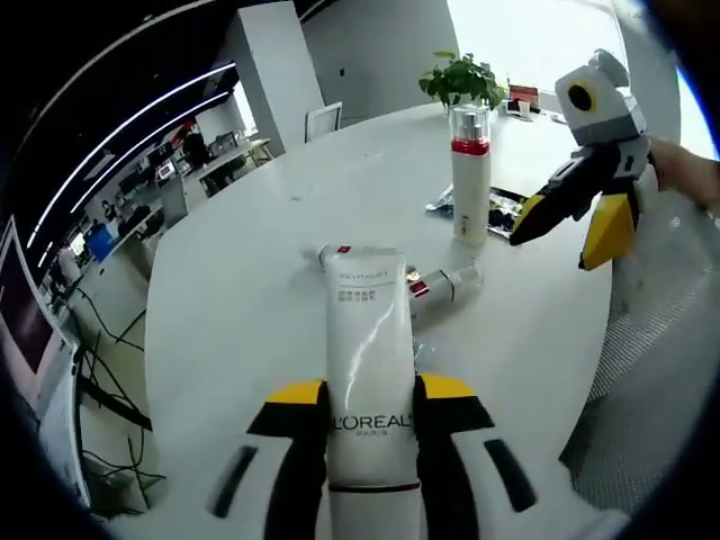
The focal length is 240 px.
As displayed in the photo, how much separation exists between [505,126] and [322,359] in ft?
3.296

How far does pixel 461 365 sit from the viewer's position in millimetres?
180

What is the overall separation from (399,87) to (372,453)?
10.409ft

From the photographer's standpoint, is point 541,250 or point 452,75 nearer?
point 541,250

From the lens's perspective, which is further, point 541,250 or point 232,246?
point 232,246

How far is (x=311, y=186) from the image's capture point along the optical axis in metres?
0.549

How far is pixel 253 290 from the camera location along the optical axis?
1.034 feet

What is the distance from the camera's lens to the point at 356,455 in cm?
7.8

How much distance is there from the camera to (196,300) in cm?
33.4

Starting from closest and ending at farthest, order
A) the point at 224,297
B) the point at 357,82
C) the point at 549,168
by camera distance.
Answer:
1. the point at 224,297
2. the point at 549,168
3. the point at 357,82

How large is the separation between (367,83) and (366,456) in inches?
136.34

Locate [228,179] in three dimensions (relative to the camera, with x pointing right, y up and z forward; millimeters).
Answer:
(-1921, 1265, 2788)

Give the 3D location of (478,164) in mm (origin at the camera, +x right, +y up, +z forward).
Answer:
(114, 104, 202)

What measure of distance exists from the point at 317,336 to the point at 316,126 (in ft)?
4.031

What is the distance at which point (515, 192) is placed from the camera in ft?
1.117

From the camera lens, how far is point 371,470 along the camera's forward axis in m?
0.074

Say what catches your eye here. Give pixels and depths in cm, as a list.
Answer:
- white tube (366, 338): 11.4 cm
- table (236, 281): 34.1 cm

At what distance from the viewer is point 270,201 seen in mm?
549
